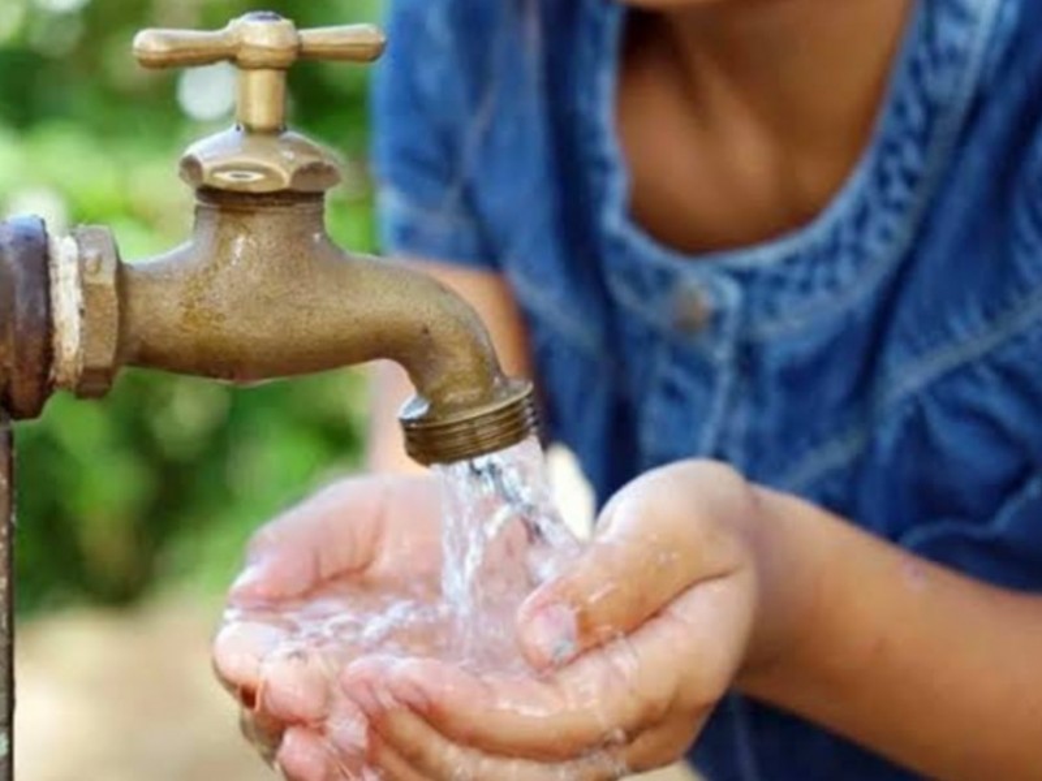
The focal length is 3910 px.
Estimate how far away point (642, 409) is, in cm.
111.0
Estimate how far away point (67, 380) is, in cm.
77.9
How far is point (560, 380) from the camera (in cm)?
113.3
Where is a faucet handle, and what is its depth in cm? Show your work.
Position in the image: (259, 57)
Edge pixels: (137, 57), (382, 52)
Size in the image = sqrt((382 - 137)^2 + (57 - 52)^2) = 245 px
True size: about 4.9 cm
Depth = focal length * true size / size in the image = 3910 * 4.9 / 245 = 78.2 cm
